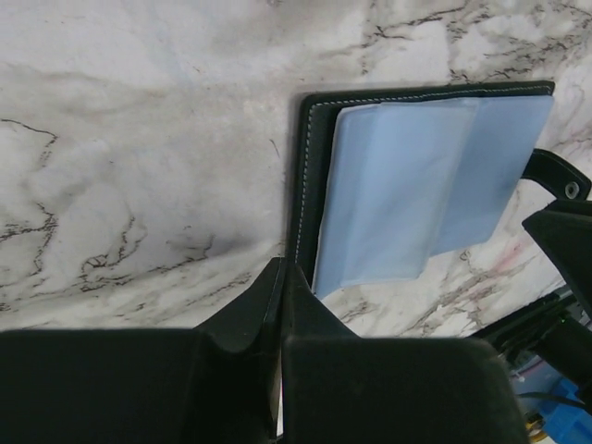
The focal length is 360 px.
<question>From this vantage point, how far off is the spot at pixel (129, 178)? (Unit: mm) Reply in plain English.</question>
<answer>The estimated depth of the spot at pixel (129, 178) from the camera is 120 millimetres.</answer>
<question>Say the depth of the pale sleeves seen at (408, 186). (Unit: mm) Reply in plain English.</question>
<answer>The pale sleeves seen at (408, 186) appears at a camera distance of 171 millimetres.</answer>
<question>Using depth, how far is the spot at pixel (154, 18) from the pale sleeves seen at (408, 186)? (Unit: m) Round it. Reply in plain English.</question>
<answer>The Euclidean distance from the spot at pixel (154, 18) to the pale sleeves seen at (408, 186) measures 0.12 metres.</answer>
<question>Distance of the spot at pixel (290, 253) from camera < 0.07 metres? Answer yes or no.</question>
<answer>no</answer>
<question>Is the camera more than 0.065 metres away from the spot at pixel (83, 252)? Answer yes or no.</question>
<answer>yes</answer>
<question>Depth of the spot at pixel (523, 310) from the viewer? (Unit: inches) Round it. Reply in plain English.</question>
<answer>From where the picture was taken, the spot at pixel (523, 310) is about 15 inches away.</answer>
